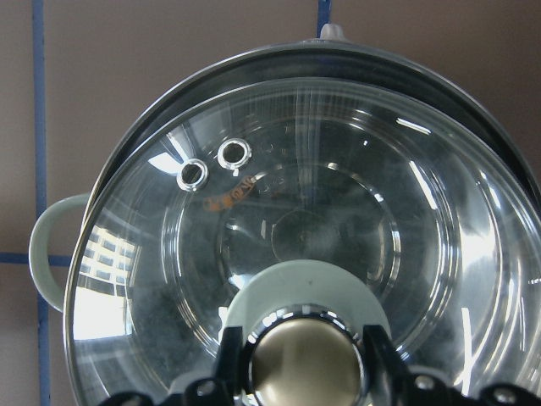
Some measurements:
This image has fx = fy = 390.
the depth at pixel (x=86, y=31)? around 32.8 cm
At what distance from the camera does pixel (x=204, y=299) appear? around 22.8 cm
Which has the lower depth value, pixel (x=389, y=369) or pixel (x=270, y=180)? pixel (x=389, y=369)
What distance is pixel (x=292, y=114) from the camera at? around 19.6 cm
When you look at this photo, can you tell me which of the two, pixel (x=290, y=152) or pixel (x=43, y=168), is positioned farther away from the camera that took it? pixel (x=43, y=168)
